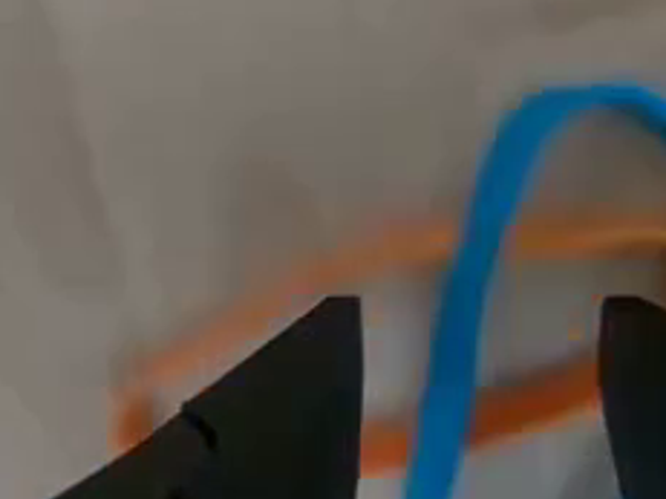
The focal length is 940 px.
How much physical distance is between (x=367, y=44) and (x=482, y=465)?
59 mm

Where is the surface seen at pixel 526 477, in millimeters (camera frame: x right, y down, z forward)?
(26, 31, 128)

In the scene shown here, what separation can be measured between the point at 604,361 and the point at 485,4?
4.3 cm

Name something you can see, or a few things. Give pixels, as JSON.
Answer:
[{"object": "blue band", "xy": [572, 341]}, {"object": "orange band", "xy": [390, 252]}]

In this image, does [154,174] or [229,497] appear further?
[154,174]

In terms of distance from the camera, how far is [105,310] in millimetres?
127

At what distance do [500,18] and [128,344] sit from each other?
0.213 ft

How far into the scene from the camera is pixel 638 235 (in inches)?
4.37

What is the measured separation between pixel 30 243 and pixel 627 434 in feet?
0.254

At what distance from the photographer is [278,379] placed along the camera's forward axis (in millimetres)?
83

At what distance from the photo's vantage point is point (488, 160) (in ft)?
0.366

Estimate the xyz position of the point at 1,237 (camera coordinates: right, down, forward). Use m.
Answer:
(-0.043, -0.002, 0.125)

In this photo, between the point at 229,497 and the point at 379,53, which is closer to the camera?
the point at 229,497

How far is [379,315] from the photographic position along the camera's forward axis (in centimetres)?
12.2

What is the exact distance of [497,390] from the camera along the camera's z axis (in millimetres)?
123

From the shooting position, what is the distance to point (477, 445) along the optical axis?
127 millimetres

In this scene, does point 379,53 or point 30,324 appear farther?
point 30,324

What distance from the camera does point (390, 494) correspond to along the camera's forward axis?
13.2cm
